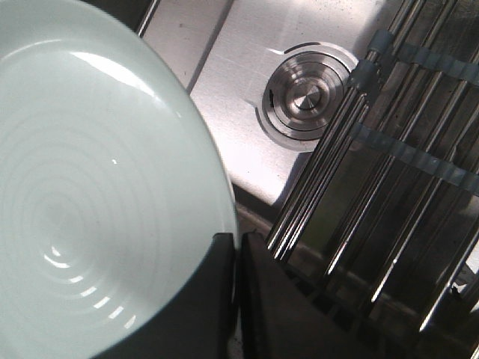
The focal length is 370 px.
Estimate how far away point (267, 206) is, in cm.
47.7
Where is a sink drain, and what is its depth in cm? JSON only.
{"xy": [307, 86], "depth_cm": 47.4}
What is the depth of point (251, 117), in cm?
49.5
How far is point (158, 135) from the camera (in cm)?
13.3
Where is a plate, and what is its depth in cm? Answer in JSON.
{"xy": [117, 197], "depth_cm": 14.0}
